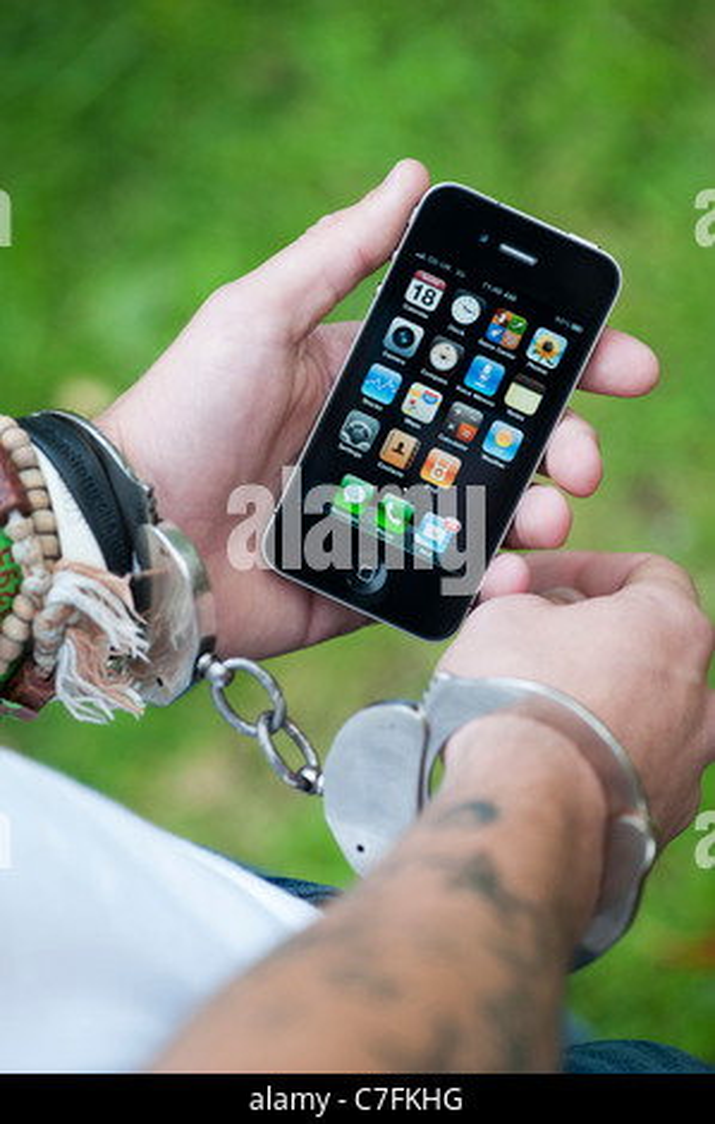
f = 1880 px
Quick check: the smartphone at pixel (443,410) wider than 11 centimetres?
No

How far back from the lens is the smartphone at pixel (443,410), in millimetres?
~544 millimetres

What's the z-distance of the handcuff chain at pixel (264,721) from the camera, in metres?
~0.479 metres

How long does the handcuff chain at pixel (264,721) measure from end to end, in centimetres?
~4.6 centimetres

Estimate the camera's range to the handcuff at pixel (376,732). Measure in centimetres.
~45.2 centimetres

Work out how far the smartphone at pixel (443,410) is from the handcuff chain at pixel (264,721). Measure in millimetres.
~117 millimetres

